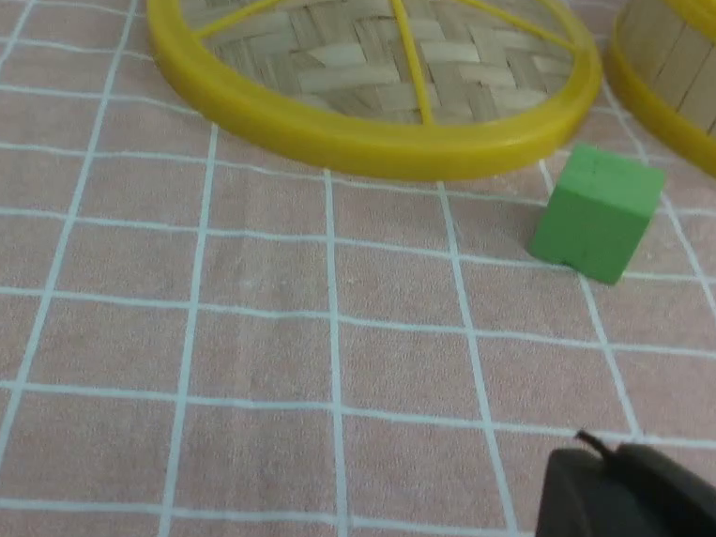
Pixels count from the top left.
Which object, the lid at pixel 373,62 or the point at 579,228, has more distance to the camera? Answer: The lid at pixel 373,62
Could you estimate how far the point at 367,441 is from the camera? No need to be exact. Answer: About 26 cm
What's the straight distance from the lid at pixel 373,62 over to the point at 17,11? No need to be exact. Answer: About 18 cm
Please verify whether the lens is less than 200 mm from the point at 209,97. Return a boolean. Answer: False
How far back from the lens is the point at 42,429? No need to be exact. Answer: About 24 cm
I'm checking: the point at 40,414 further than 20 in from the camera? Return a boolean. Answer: False
